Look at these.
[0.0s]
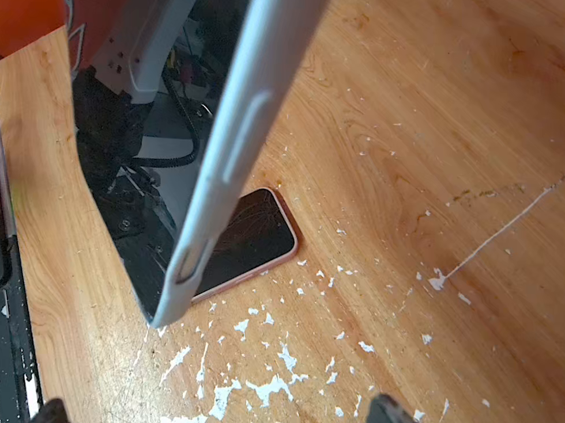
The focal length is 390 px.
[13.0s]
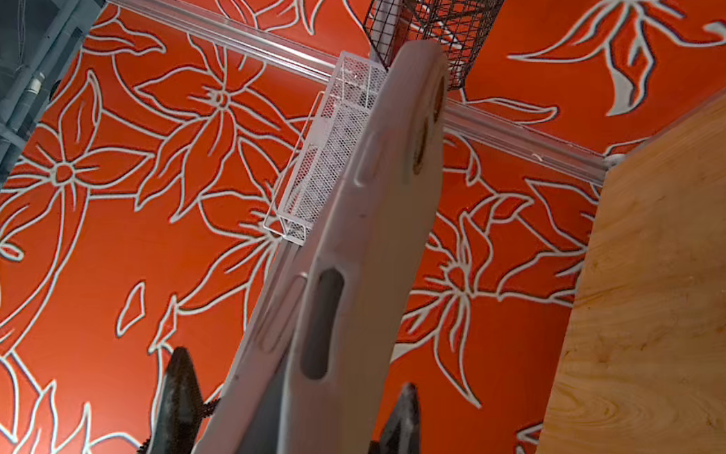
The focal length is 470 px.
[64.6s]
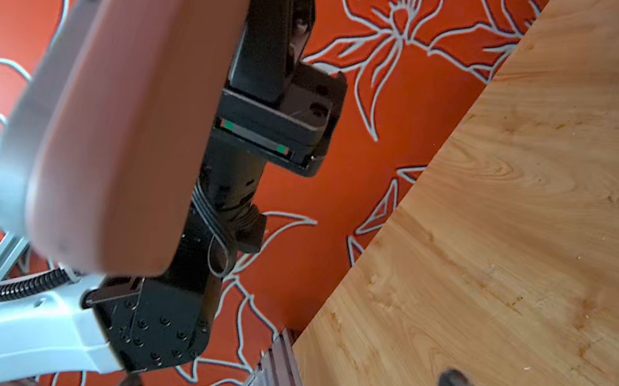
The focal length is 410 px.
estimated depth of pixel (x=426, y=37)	0.66 metres
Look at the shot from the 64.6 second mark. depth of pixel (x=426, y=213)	0.58 metres
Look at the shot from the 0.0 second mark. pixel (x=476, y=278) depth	0.34 metres
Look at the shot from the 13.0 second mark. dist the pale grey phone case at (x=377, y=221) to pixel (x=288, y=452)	0.05 metres
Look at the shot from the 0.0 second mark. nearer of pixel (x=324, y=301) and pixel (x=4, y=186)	Pixel (x=324, y=301)
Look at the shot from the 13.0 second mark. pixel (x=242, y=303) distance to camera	0.73 metres
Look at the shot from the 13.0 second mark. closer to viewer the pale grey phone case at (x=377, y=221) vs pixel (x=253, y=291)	The pale grey phone case at (x=377, y=221)
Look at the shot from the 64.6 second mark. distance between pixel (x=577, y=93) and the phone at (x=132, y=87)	0.55 metres
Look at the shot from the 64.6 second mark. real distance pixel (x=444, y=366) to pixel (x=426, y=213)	0.21 metres
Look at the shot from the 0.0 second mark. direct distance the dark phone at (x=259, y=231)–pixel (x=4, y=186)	0.33 metres
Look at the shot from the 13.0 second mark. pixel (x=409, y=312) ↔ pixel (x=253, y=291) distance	0.25 metres
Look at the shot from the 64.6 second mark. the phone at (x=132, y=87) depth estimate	0.05 metres
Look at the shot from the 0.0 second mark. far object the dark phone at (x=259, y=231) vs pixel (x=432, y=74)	Pixel (x=432, y=74)
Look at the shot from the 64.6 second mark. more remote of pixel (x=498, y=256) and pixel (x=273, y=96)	Pixel (x=498, y=256)
